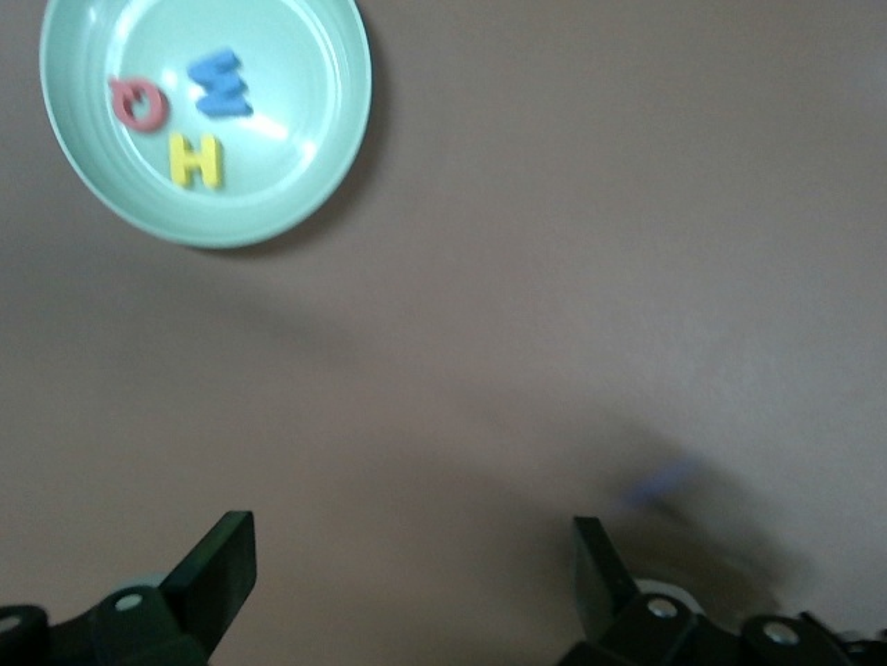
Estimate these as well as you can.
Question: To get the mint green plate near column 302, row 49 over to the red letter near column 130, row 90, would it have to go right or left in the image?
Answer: left

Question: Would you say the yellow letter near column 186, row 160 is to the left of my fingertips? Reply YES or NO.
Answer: YES.

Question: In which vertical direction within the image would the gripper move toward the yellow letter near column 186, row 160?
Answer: up

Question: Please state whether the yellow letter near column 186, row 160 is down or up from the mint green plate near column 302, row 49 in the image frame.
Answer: down

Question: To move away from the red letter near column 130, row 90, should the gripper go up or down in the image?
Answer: down

